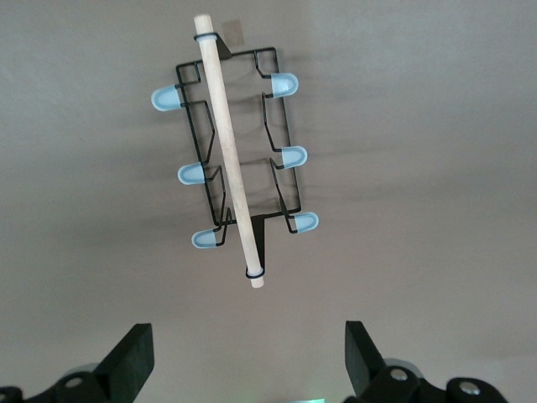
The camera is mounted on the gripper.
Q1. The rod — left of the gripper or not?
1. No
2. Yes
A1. 2.

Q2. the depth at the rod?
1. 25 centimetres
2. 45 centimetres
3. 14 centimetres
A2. 1.

